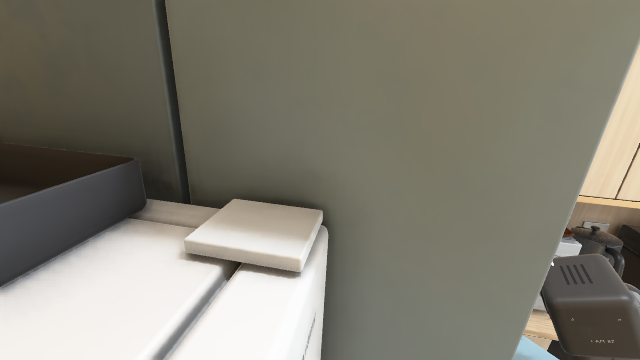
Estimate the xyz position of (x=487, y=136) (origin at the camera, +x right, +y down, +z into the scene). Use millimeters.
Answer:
(115, -30, 190)

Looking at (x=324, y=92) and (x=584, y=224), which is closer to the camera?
(x=324, y=92)

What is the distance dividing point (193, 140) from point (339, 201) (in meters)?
0.15

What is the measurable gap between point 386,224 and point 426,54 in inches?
5.08

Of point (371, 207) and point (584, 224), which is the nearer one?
point (371, 207)

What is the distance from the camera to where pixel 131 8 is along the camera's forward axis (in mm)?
229

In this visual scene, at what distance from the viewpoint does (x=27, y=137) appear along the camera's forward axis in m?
0.30

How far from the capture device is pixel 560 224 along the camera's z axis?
19.8cm

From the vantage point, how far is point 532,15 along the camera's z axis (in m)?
0.16

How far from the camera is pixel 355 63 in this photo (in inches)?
7.60

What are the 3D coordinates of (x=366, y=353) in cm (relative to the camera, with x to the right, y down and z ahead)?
(4.7, 17.6, 28.0)

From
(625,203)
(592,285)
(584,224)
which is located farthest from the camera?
(584,224)

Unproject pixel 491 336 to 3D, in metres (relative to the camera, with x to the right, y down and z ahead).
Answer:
(0.150, 0.137, 0.241)

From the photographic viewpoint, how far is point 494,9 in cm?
16.6

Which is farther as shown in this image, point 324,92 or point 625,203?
point 625,203

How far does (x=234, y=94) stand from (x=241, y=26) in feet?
0.17

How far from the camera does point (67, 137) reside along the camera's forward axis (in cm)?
28.7

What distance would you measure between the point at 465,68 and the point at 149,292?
23.3cm

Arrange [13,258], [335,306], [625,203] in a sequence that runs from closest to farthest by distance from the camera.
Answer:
[13,258] → [335,306] → [625,203]

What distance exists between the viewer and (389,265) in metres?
0.24

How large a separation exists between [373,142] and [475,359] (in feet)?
0.73

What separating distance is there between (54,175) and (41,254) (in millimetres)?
129

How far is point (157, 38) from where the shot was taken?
23.3cm
